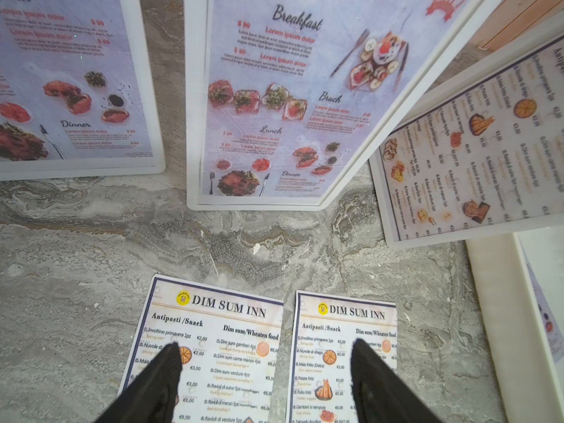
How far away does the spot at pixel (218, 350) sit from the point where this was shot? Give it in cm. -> It's about 22.6 cm away.
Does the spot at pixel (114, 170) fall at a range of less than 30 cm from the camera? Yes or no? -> Yes.
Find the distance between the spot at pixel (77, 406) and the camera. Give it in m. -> I'd say 0.178 m.
